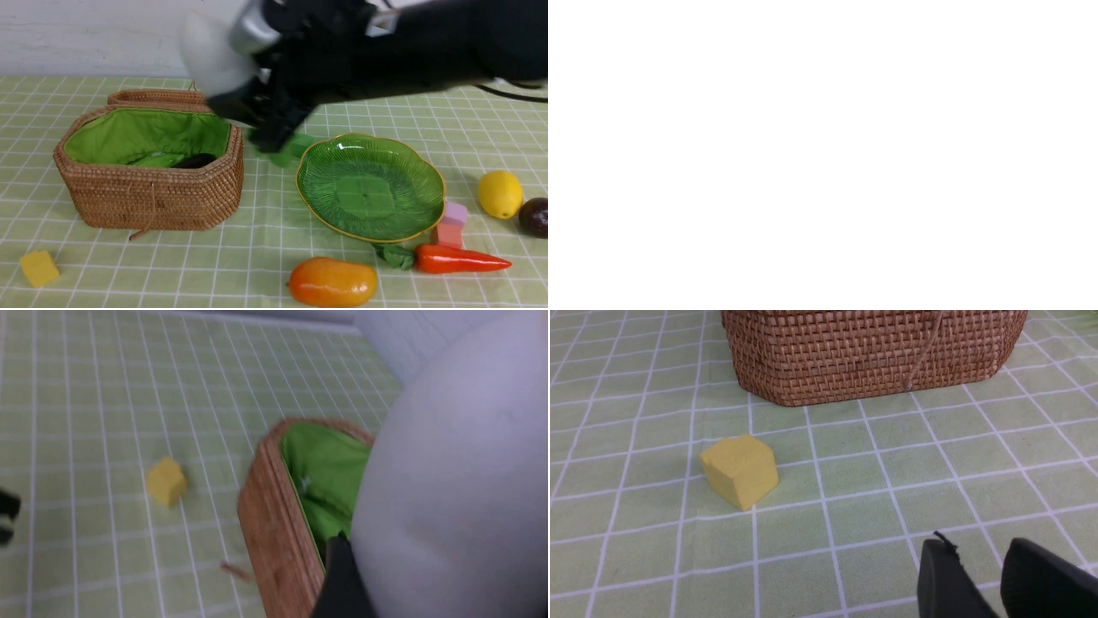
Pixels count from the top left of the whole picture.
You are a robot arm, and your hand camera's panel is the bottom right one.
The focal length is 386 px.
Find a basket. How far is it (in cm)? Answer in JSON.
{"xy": [871, 352], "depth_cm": 31.1}
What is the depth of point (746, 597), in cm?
22.2
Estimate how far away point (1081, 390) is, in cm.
33.4
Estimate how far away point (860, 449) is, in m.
0.298
